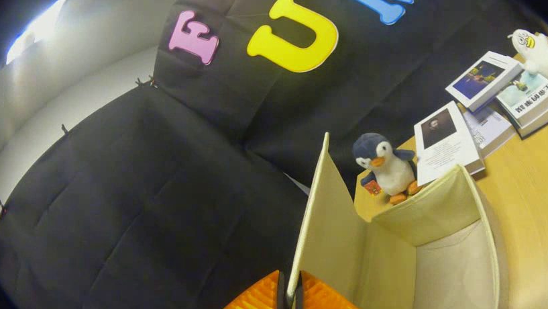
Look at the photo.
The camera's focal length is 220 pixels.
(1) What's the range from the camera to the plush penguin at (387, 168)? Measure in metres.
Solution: About 0.501 metres from the camera.
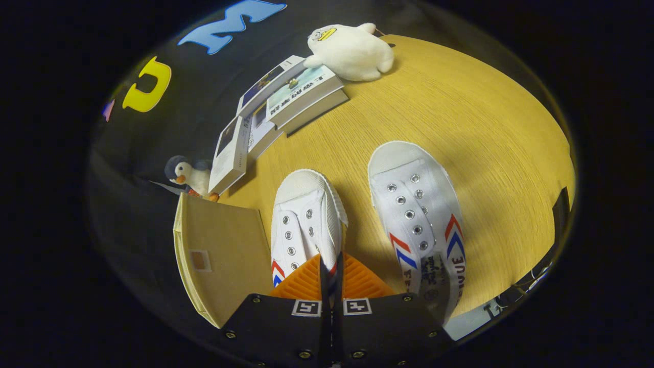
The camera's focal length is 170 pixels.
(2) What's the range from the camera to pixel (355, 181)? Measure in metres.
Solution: About 0.240 metres from the camera.
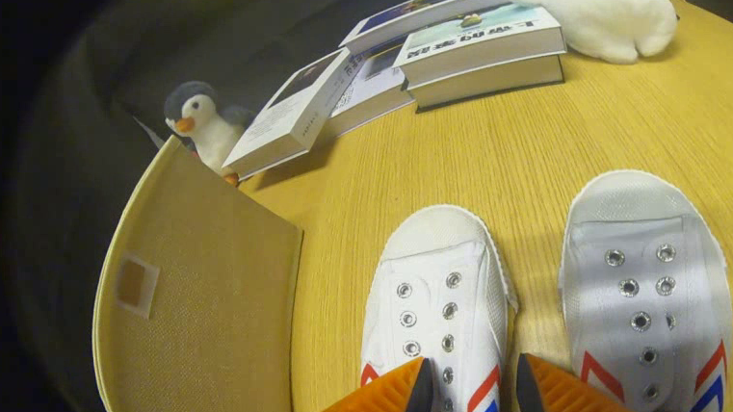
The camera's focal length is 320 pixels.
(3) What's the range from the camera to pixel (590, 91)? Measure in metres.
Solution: About 0.220 metres from the camera.
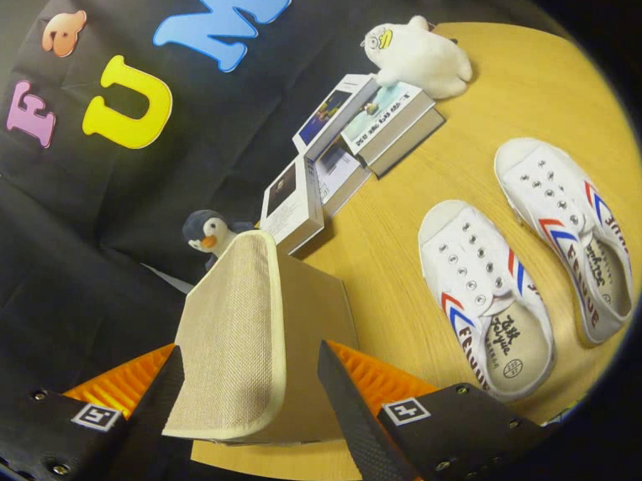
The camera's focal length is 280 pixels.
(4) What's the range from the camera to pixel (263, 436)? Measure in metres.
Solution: About 0.146 metres from the camera.
